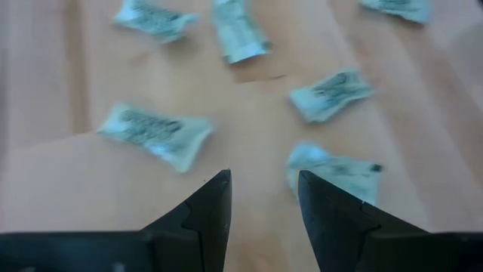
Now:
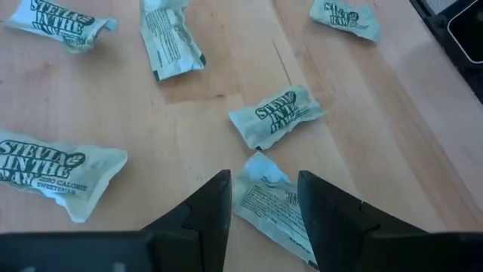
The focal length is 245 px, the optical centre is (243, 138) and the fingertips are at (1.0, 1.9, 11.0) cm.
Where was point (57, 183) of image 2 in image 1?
[163, 143]
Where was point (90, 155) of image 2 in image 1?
[183, 123]
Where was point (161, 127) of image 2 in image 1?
[233, 102]
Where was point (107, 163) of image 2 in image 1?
[196, 130]
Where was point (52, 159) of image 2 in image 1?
[157, 125]
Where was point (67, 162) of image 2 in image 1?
[167, 128]
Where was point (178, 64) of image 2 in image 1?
[245, 50]
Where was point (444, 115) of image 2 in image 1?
out of view
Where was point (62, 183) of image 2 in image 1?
[166, 143]
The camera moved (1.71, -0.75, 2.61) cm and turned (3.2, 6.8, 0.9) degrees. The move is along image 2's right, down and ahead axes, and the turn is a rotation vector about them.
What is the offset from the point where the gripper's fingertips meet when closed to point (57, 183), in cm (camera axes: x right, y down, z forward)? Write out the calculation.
Same point in image 1: (163, 143)
Lens distortion: small
Corrected for the turn = (163, 143) rotated by (-3.2, -6.8, -0.9) degrees = (129, 159)
Disparity in x = 129 - 57 = 72 px
Pixels from centre = 129 - 243 = -114 px
Depth = (focal length * move right - pixels from centre * move ahead) / disparity = (245 * 1.71 - (-114) * 2.61) / 72 = (418.95 - (-297.54)) / 72 = 716.49 / 72 = 10.0 cm
Right of the camera ≈ -7.7 cm
Down from the camera ≈ 1.9 cm
From the fingertips = (right, down, depth) - fingertips = (-7.7, 1.9, 10.0) - (1.0, 1.9, 11.0) = (-8.7, 0.0, -1.0) cm
If I closed now, would that point be between the fingertips? no
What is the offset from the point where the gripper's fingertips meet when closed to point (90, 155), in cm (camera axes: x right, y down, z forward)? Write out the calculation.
Same point in image 1: (183, 123)
Lens distortion: small
Corrected for the turn = (183, 123) rotated by (-3.2, -6.8, -0.9) degrees = (151, 138)
Disparity in x = 151 - 90 = 61 px
Pixels from centre = 151 - 243 = -92 px
Depth = (focal length * move right - pixels from centre * move ahead) / disparity = (245 * 1.71 - (-92) * 2.61) / 61 = (418.95 - (-240.12)) / 61 = 659.07 / 61 = 10.8 cm
Right of the camera = (x - centre x) * depth / focal length = (90 - 243) * 10.8 / 245 = -6.7 cm
Down from the camera = (y - centre y) * depth / focal length = (155 - 138) * 10.8 / 245 = 0.7 cm
From the fingertips = (right, down, depth) - fingertips = (-6.7, 0.7, 10.8) - (1.0, 1.9, 11.0) = (-7.7, -1.2, -0.2) cm
If I closed now, would that point be between the fingertips? no
